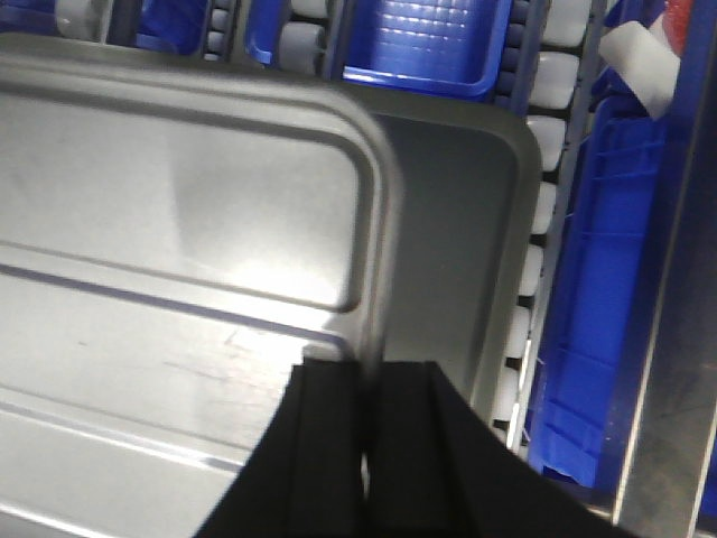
1. If I'm looking through this camera, how far away is point (323, 157)? Give it in centimeters. Just the number.
13.2
2. How far from the camera would you say point (530, 248) is? Give it in centimeters. Just the number.
37.1
3. How far does point (89, 453) lie from the point of view of this shot? Give it in centimeters. Just the number.
15.7
4. Is point (683, 400) further away from the camera than point (404, 165)? Yes or no?
no
5. distance from camera to point (407, 108)? Give it in centimeters. Just the number.
31.7
